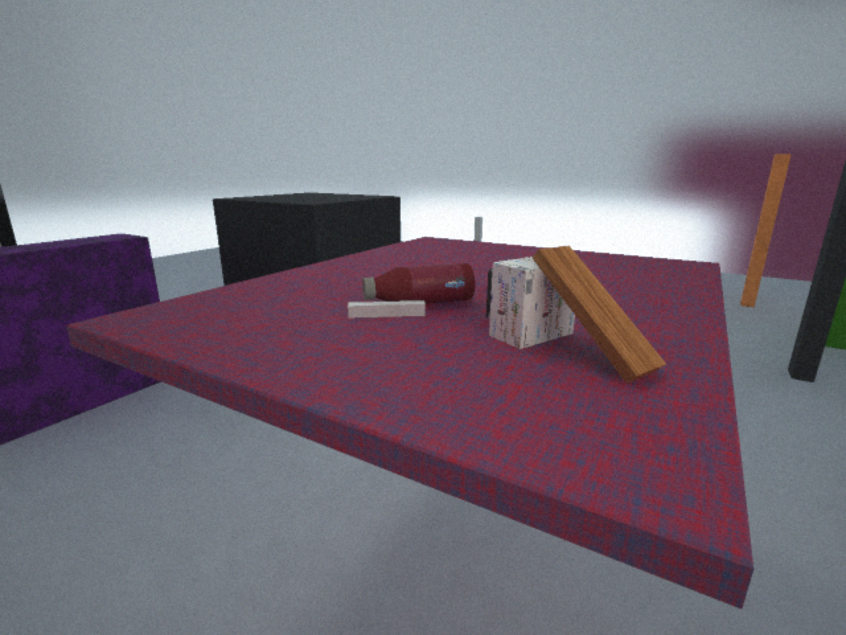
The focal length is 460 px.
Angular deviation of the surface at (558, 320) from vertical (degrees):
0°
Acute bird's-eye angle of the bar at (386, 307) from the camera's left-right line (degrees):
6°
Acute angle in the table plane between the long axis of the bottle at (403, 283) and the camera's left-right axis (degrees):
17°
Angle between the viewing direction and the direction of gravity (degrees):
72°
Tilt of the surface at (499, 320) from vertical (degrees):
0°
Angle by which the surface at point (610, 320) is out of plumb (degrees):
53°
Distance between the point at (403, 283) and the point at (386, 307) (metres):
0.04 m
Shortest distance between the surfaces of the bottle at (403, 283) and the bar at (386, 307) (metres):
0.01 m
